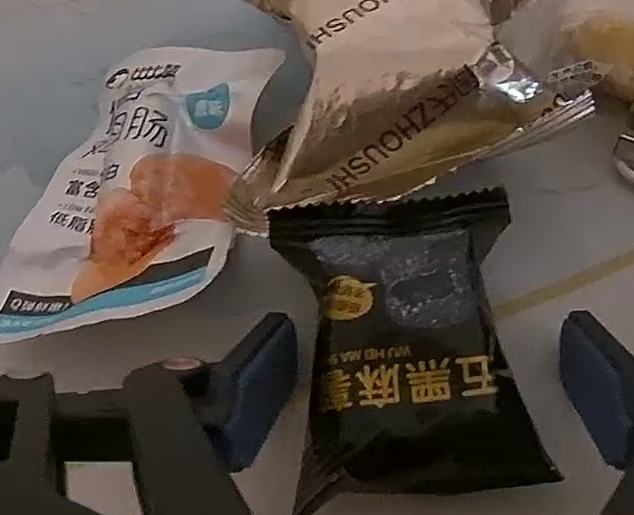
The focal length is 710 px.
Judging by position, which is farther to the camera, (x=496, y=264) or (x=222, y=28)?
(x=222, y=28)

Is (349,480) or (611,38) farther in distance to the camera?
(611,38)

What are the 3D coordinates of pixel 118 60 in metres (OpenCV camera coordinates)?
(-0.074, -0.069, 0.248)

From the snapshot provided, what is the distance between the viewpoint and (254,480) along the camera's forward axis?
6.25 inches

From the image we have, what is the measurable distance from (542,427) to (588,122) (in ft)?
0.325

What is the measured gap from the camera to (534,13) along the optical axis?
0.641 feet

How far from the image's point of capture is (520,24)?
197 millimetres

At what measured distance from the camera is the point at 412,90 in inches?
6.55

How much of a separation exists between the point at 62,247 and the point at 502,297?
0.113 metres

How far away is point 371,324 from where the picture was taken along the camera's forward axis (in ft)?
0.482

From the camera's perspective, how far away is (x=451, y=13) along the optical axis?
0.171 m

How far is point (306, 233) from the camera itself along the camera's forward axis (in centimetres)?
16.4

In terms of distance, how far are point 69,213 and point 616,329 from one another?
144 millimetres

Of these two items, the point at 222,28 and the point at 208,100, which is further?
the point at 222,28

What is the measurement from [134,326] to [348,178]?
6.9cm

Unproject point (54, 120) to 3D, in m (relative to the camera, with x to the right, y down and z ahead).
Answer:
(-0.093, -0.045, 0.235)

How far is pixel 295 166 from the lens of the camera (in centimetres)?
16.9

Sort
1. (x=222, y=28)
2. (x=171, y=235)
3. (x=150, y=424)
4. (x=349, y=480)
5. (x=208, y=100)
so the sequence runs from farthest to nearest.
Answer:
(x=222, y=28) → (x=208, y=100) → (x=171, y=235) → (x=349, y=480) → (x=150, y=424)

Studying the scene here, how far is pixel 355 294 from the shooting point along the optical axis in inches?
5.99

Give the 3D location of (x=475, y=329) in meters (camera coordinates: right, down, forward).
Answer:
(0.032, 0.015, 0.142)

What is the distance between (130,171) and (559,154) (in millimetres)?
121

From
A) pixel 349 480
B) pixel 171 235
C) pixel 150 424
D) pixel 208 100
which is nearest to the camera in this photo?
pixel 150 424

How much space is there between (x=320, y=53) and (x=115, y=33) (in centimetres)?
12.0
